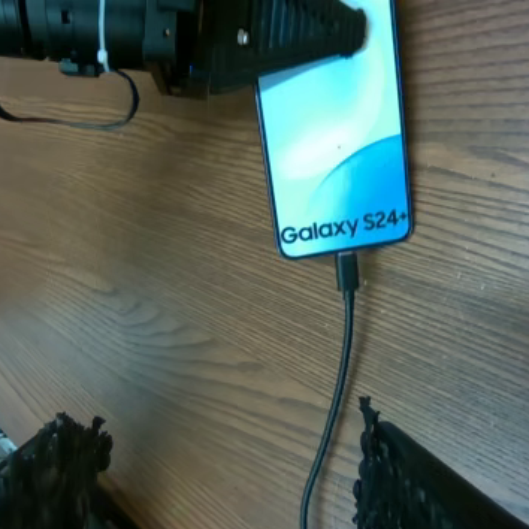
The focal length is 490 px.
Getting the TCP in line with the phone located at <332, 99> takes 49mm to the right and 46mm up.
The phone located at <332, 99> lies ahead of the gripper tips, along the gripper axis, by 188mm.
